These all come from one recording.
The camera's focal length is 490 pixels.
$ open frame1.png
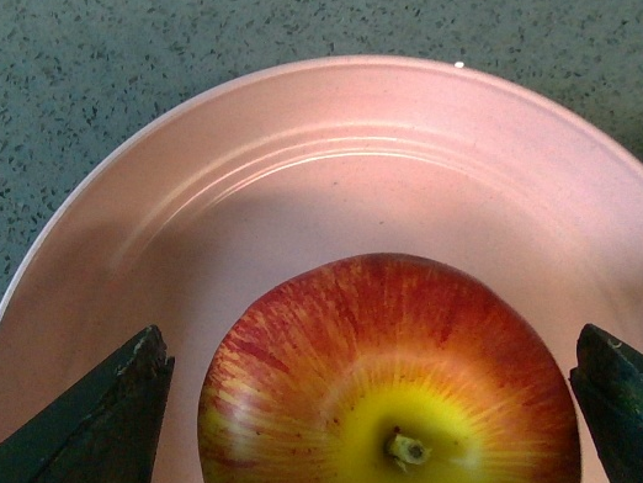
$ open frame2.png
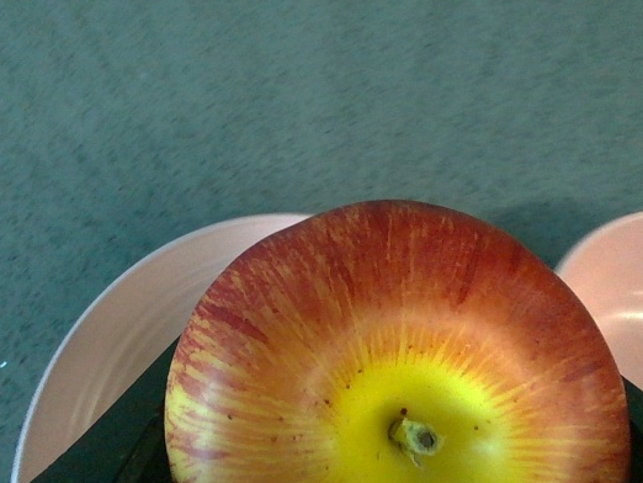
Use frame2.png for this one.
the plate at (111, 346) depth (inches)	8
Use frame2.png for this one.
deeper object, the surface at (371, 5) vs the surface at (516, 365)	surface at (371, 5)
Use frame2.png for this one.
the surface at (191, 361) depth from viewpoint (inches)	3
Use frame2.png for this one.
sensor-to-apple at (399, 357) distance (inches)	3
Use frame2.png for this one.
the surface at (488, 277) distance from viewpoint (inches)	3
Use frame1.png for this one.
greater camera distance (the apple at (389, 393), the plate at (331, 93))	plate
